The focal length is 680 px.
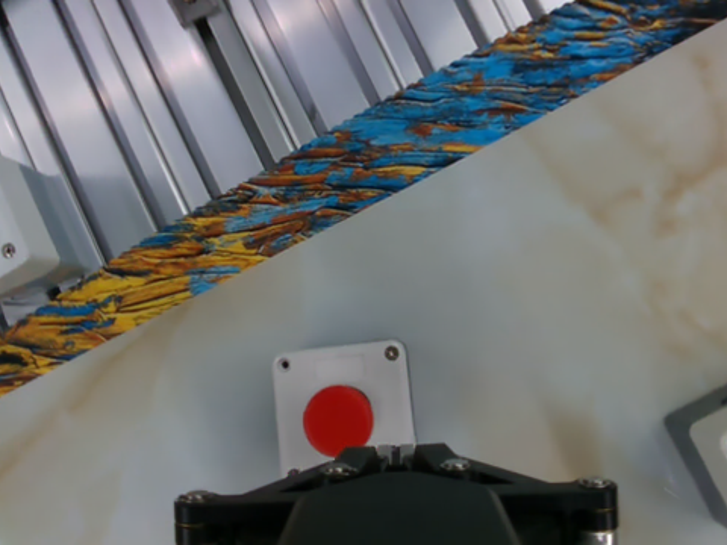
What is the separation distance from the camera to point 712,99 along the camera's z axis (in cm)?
43.1

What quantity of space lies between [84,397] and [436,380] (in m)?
0.225

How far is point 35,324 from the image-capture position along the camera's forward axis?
1.488 ft

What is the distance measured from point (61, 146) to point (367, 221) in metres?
0.208

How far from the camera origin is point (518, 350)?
0.428 meters

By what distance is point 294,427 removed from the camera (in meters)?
0.367

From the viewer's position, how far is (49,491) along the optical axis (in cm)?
44.3

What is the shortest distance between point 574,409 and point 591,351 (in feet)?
0.123

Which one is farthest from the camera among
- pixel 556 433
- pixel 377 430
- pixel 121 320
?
pixel 121 320

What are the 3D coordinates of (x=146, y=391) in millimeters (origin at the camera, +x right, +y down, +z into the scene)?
(-138, 76, 444)

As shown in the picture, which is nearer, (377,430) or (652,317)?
(377,430)

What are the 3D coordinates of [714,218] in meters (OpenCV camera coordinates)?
(0.223, -0.034, 0.425)

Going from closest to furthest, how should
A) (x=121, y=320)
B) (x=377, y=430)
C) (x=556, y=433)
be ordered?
(x=377, y=430)
(x=556, y=433)
(x=121, y=320)

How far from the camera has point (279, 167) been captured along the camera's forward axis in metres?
0.450

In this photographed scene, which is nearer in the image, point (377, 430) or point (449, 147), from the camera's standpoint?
point (377, 430)

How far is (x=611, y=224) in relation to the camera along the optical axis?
1.411 feet

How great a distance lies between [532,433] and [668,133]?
0.210 m

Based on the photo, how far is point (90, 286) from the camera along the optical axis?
454 mm

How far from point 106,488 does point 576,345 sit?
1.015 feet

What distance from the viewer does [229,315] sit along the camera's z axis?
44.5cm

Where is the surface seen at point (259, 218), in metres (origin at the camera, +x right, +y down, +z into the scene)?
(-0.067, -0.035, 0.448)

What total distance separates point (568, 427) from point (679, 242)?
13.7cm
